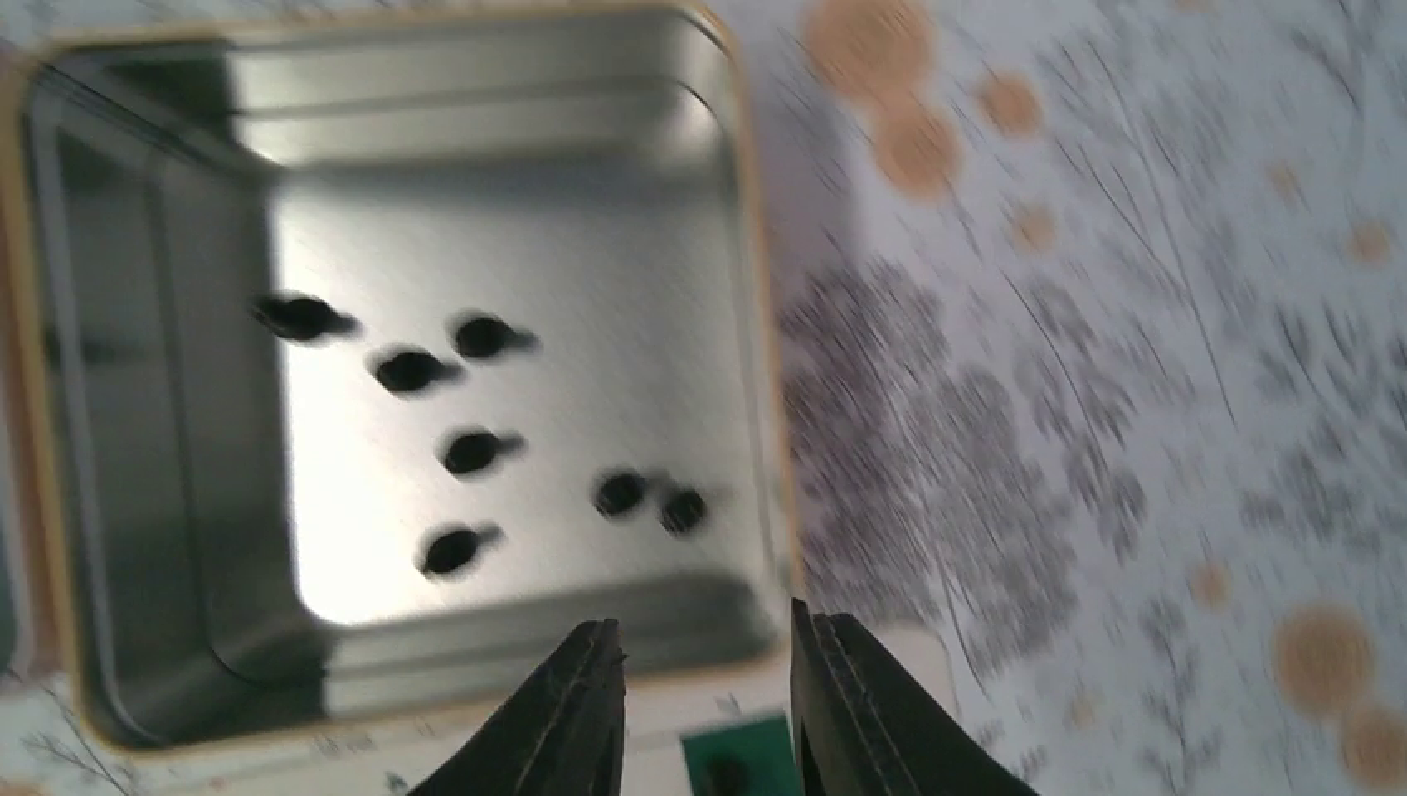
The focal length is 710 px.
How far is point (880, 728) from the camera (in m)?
0.063
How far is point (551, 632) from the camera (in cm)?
23.5
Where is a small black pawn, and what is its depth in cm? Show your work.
Position in the image: (407, 368)
Opposite edges: (374, 370), (447, 370)
Size in pixels = 447 − 374 = 73 px
Real size ≈ 2.2 cm
Depth = focal length × real size / size in pixels = 710 × 2.2 / 73 = 21.4 cm
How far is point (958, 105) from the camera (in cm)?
25.0
